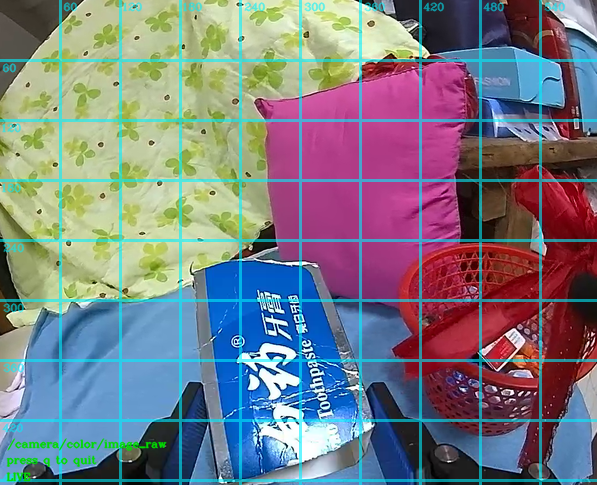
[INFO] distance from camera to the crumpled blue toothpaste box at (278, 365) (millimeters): 109
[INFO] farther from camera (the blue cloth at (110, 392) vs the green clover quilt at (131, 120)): green clover quilt
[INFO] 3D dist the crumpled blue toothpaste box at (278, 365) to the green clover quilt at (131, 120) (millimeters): 1110
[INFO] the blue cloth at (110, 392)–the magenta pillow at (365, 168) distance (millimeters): 562
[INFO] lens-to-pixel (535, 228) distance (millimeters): 696
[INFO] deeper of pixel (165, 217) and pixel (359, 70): pixel (165, 217)
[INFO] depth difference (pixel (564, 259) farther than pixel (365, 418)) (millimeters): 31
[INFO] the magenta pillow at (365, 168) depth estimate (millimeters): 448
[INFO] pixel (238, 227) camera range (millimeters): 1006
